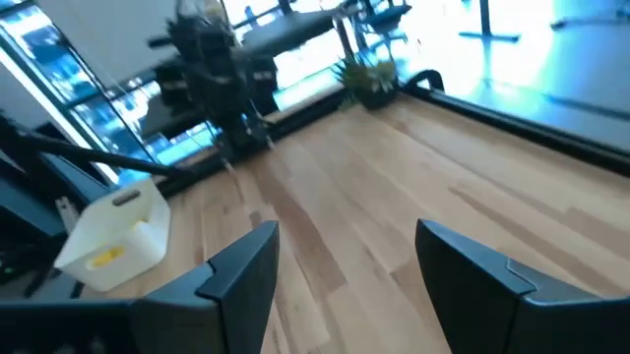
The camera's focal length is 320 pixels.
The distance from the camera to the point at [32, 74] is 9.5 ft.
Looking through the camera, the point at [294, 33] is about 3.5 ft away.
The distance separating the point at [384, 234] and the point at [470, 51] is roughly 9.8 ft.
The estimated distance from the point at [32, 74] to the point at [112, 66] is 2.3 ft.
